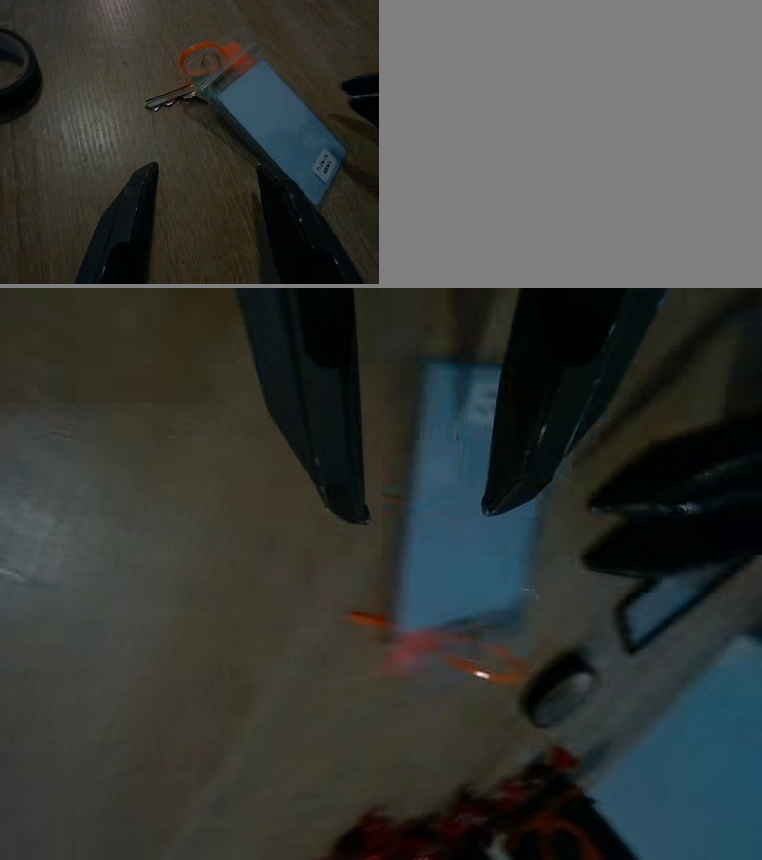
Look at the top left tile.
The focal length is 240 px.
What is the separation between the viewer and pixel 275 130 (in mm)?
139

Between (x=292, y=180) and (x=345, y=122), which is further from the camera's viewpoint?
(x=345, y=122)

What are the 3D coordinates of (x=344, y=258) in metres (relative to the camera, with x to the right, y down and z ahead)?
(0.041, 0.030, 0.061)

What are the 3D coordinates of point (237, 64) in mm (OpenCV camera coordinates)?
(31, -51, 155)

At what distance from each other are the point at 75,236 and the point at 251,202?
84 millimetres

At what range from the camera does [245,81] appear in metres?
0.149

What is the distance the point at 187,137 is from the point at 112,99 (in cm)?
4.5

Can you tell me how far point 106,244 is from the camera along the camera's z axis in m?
0.065

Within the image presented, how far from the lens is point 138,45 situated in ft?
0.481

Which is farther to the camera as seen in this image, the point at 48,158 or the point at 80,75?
the point at 80,75

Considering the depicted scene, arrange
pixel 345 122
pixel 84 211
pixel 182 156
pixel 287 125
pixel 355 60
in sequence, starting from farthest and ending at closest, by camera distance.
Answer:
1. pixel 355 60
2. pixel 345 122
3. pixel 287 125
4. pixel 182 156
5. pixel 84 211

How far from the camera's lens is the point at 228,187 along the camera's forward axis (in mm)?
123

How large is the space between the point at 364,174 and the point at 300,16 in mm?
152

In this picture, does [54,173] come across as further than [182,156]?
No

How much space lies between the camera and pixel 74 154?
4.26 inches

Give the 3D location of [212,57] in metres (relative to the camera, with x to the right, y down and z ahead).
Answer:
(0.015, -0.056, 0.156)

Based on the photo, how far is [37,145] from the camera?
0.347 ft

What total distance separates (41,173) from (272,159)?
0.114 m

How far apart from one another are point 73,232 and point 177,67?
0.348ft

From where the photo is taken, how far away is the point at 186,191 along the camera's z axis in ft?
0.381

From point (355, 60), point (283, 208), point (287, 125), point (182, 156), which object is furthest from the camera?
point (355, 60)

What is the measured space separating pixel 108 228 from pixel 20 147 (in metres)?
0.065

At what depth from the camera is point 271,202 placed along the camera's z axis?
3.59 inches
